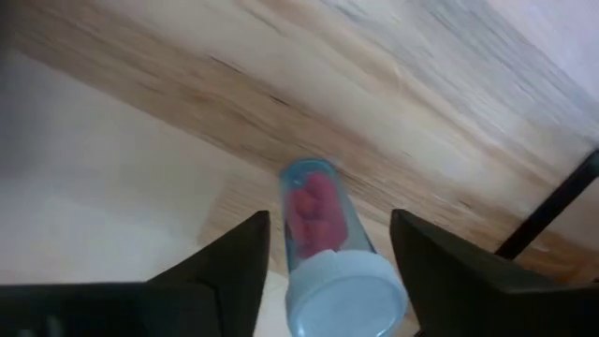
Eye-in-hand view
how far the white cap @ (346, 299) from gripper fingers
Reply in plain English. The distance from the fingertips to the white cap @ (346, 299) is 4.2 centimeters.
